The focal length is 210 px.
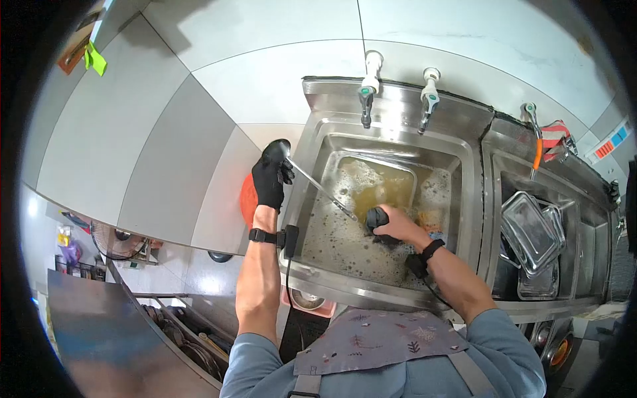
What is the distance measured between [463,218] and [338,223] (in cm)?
38.5

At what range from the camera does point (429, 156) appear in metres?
0.646

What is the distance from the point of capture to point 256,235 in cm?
38.6

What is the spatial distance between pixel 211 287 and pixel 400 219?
1936mm

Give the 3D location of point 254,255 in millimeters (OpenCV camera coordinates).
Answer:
(-150, 96, 369)

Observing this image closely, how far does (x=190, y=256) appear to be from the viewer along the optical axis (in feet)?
5.969

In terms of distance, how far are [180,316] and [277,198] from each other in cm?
177.5

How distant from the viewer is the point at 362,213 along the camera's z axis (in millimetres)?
648

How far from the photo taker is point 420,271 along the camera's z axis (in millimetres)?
452

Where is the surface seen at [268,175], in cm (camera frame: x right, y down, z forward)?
(-13.8, -6.6, 42.8)

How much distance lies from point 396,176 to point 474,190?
26.9 cm

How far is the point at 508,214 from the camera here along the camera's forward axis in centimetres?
51.9

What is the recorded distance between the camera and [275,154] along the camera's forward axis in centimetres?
42.4

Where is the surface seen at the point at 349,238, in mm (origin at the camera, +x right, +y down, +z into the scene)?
(56, 103, 638)

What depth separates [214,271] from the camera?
174.1 centimetres

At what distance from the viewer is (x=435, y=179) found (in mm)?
633

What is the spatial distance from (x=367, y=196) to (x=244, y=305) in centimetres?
49.2
